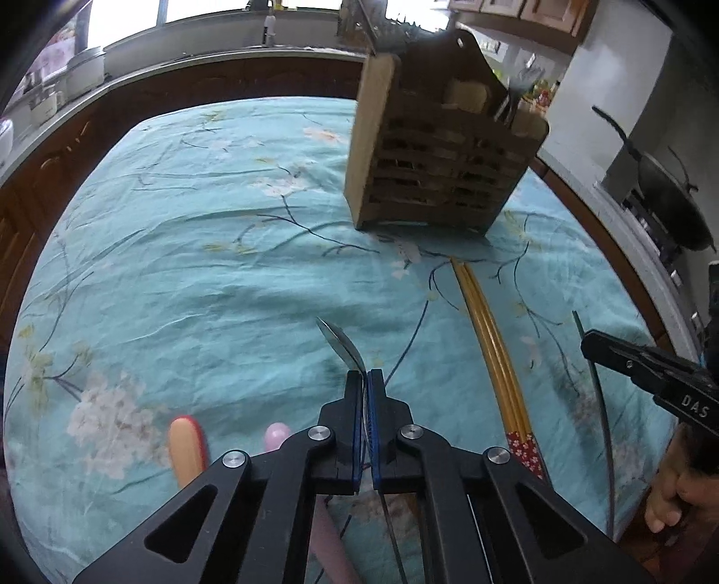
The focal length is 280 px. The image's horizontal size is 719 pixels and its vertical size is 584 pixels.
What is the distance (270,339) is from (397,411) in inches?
4.15

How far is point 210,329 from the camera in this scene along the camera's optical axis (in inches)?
6.46

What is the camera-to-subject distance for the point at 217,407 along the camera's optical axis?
0.455ft

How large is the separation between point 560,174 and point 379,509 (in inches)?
29.81

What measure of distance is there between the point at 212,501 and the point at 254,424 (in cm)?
8.7

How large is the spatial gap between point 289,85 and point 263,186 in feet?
4.00

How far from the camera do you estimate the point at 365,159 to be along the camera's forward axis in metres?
0.20

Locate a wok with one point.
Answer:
(669,202)

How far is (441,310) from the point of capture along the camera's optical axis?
211 millimetres

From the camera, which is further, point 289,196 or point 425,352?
point 289,196

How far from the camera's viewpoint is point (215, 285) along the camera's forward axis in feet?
0.59

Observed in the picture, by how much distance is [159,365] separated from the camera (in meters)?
0.14

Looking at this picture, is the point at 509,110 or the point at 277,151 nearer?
the point at 509,110

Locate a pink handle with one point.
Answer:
(279, 438)

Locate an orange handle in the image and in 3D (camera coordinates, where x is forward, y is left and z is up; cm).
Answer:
(186, 449), at (11.5, 9.1, -7.5)

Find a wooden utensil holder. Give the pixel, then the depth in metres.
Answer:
(441,157), 0.189 metres

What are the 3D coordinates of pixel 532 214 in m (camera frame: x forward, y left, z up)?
(0.355, -0.265, 0.142)

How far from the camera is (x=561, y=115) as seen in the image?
0.70 m

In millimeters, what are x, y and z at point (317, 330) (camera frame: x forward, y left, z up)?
(181, 26, -14)

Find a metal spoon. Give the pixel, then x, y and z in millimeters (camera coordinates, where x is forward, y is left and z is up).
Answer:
(341, 343), at (156, 10, -20)

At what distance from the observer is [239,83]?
35.64 inches

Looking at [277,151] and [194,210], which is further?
[277,151]
